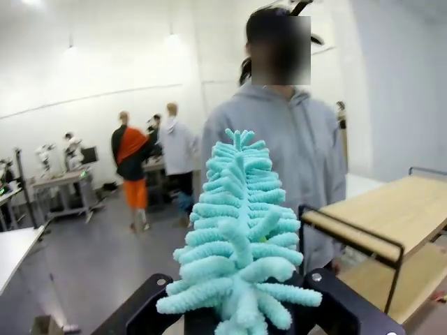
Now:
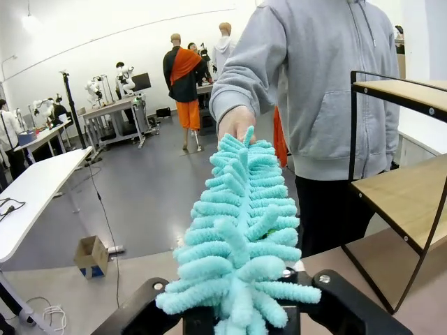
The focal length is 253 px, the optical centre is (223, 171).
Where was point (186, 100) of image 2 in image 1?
[133, 179]
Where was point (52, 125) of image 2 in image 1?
[3, 190]
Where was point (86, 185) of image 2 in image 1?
[36, 258]
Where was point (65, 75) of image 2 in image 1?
[17, 152]
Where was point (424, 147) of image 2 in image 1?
hidden
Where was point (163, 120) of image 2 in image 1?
[109, 194]
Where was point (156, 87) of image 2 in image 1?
[104, 161]
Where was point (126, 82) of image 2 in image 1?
[75, 155]
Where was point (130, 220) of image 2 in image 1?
[82, 301]
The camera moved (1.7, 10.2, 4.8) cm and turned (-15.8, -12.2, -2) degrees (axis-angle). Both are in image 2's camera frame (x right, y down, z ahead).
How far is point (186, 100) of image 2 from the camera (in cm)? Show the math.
In image 1: (133, 179)
Lens distortion: small
Without the rotation = (133, 179) rotated by (15.8, 12.2, 2) degrees = (190, 107)
Disparity in y = 107 - 100 = 7 px, too small to triangulate
Depth by eye ≈ 340.8 cm
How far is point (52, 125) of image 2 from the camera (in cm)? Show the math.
In image 1: (3, 190)
Lens distortion: too large to triangulate
Depth by eye ≈ 353.9 cm
